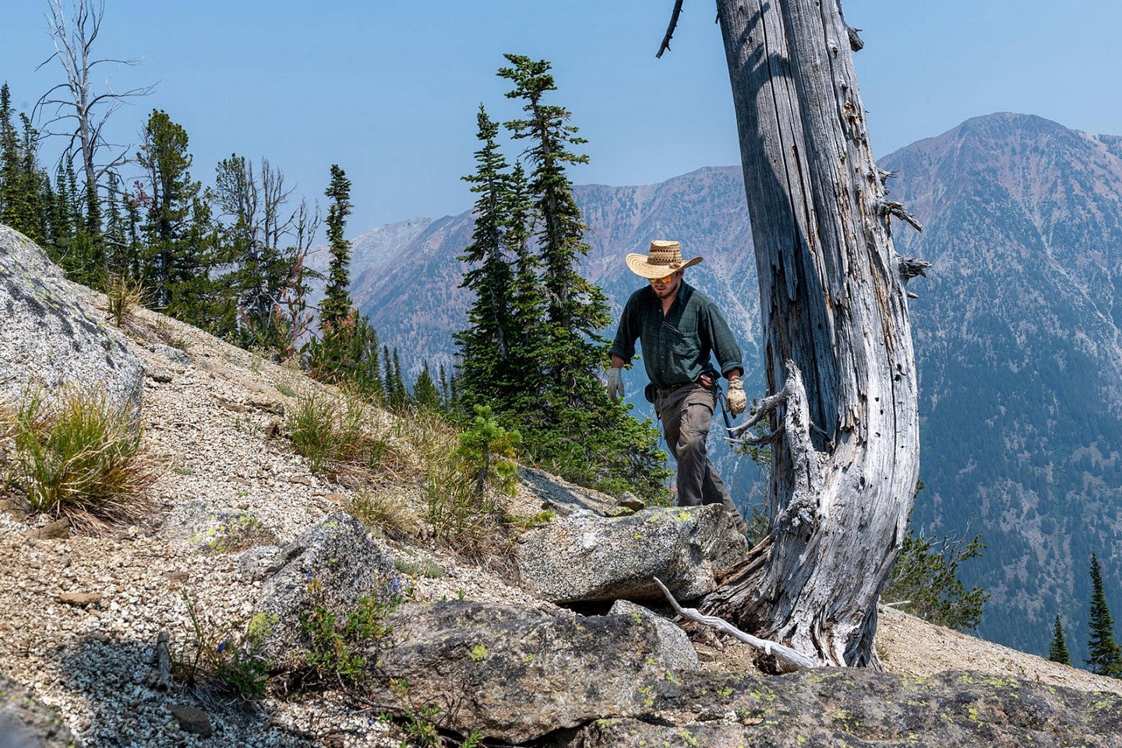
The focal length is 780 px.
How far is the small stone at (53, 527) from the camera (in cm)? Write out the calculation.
Edge pixels: (32, 531), (70, 529)
Real size ≈ 18.5 cm
Size in pixels = sqrt((70 - 32)^2 + (531 - 529)^2) = 38 px
Depth = focal length * real size / size in pixels = 780 * 18.5 / 38 = 379.7 cm
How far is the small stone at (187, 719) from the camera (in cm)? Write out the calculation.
Edge pixels: (168, 708), (211, 725)
Real size ≈ 16.9 cm
Size in pixels = sqrt((211 - 168)^2 + (725 - 708)^2) = 46 px
Depth = focal length * real size / size in pixels = 780 * 16.9 / 46 = 286.6 cm
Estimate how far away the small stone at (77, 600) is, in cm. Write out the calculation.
Edge pixels: (58, 598), (100, 600)
Real size ≈ 18.3 cm
Size in pixels = sqrt((100 - 58)^2 + (600 - 598)^2) = 42 px
Depth = focal length * real size / size in pixels = 780 * 18.3 / 42 = 339.9 cm
